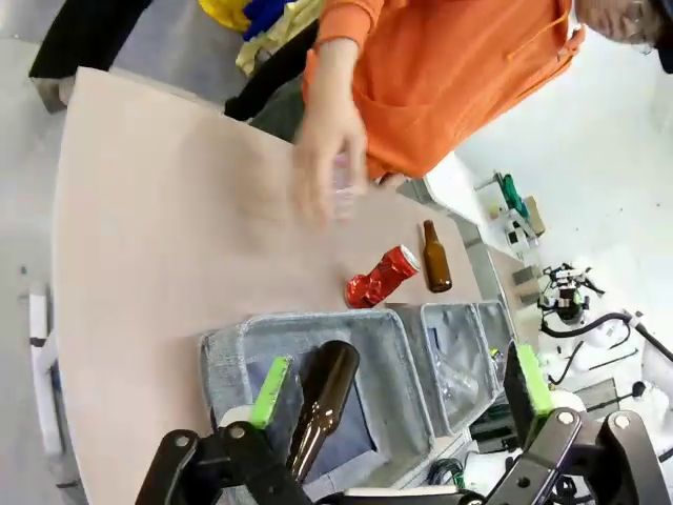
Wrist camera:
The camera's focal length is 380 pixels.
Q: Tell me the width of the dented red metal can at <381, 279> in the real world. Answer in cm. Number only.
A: 4.7
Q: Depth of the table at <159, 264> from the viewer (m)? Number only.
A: 0.369
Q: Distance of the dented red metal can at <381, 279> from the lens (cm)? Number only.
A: 57.2
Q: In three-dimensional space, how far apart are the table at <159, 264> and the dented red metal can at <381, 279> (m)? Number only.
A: 0.325
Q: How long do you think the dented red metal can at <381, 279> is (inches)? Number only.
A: 5.0
